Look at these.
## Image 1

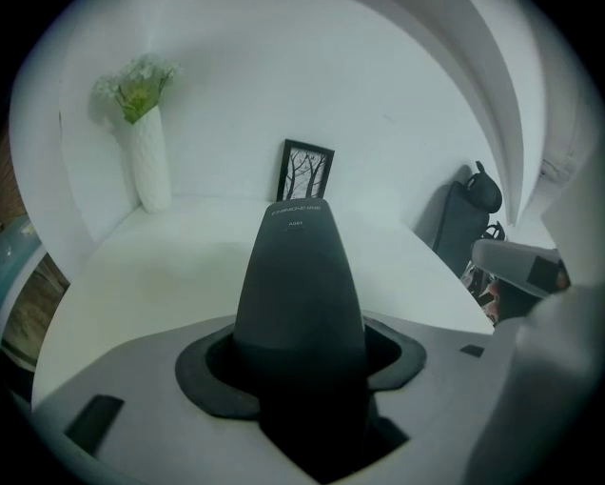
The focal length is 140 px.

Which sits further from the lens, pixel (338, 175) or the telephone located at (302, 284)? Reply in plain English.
Pixel (338, 175) is more distant.

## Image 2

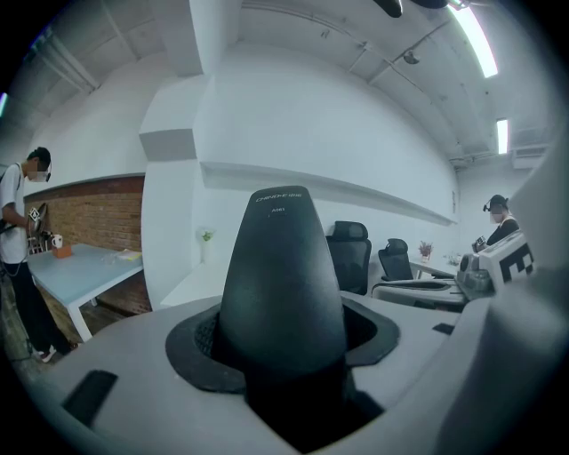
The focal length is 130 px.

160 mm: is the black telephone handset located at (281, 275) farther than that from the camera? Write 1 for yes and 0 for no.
0

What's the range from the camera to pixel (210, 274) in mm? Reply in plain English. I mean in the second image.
Somewhere near 739 mm.

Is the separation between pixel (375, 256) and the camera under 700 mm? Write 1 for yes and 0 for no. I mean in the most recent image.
0

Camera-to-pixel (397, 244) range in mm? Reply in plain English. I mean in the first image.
Maybe 332 mm.

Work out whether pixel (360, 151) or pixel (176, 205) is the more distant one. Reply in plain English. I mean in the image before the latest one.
pixel (360, 151)

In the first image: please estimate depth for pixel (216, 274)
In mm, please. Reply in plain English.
It's roughly 164 mm from the lens.

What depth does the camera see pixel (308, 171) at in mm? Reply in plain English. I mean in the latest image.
925 mm, roughly.

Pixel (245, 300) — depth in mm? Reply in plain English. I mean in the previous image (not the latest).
Pixel (245, 300) sits about 78 mm away.

